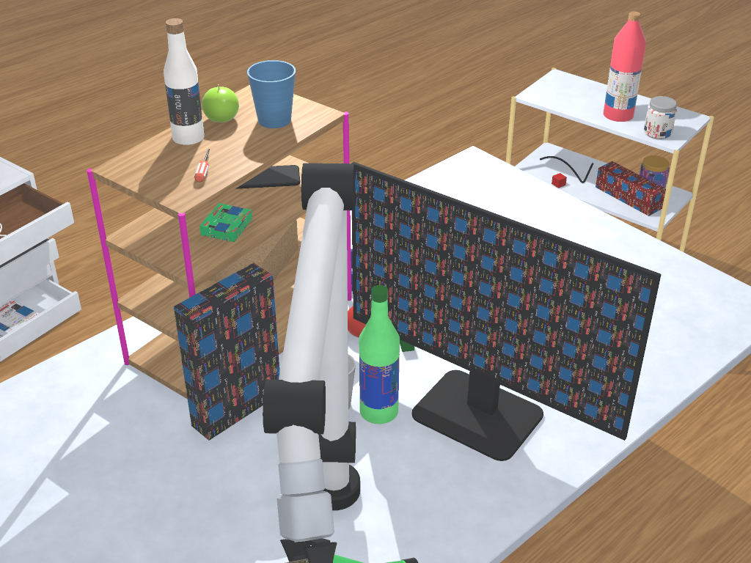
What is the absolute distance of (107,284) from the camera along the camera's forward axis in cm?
371.3

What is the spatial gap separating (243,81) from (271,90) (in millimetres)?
3117

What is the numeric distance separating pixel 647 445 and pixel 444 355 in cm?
132.9

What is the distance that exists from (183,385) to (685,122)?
1713 mm

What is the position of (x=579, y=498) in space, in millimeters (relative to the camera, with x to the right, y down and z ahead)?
(574, 611, 2934)

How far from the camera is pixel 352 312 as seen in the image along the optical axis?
2.194 meters

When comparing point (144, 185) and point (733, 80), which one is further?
point (733, 80)

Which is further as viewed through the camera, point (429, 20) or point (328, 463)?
point (429, 20)

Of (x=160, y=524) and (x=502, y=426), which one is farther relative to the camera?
(x=502, y=426)

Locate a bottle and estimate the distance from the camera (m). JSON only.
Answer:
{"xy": [182, 88], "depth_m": 1.879}

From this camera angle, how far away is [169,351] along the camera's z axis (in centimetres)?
216.8

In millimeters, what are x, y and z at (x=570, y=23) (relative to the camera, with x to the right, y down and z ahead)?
(1029, -1363, 5502)

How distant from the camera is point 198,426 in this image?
78.44 inches

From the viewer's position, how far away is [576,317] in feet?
5.770

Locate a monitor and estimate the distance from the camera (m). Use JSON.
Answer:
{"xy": [500, 313], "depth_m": 1.858}

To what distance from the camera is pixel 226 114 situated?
198.3cm

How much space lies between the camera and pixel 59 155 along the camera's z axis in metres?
4.418

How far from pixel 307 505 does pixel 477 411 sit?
765 millimetres

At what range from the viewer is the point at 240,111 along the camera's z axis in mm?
2054
